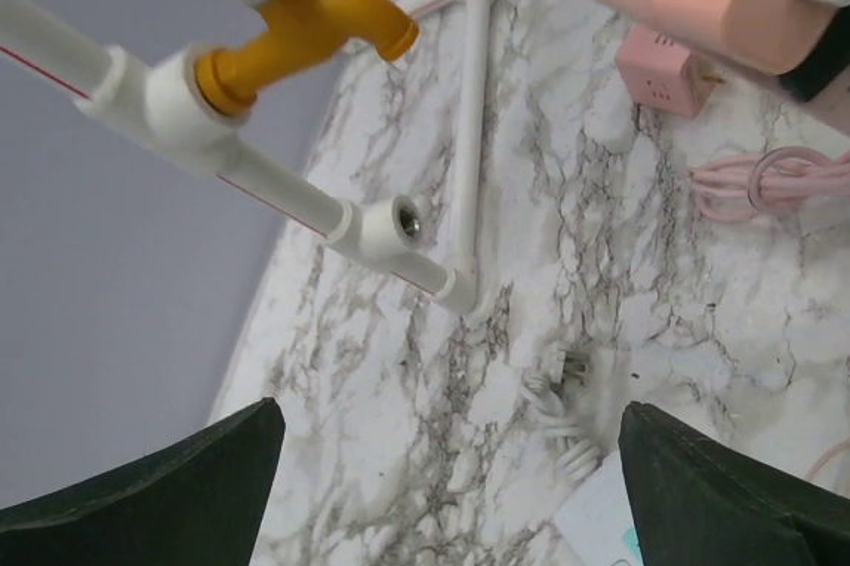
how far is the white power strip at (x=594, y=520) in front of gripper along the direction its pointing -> About 0.077 m.
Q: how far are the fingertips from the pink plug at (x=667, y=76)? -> About 0.383 m.
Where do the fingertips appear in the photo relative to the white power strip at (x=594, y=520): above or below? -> Above.
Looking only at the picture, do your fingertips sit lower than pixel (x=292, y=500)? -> No.
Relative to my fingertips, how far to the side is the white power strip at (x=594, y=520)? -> Right: 0.084 m.
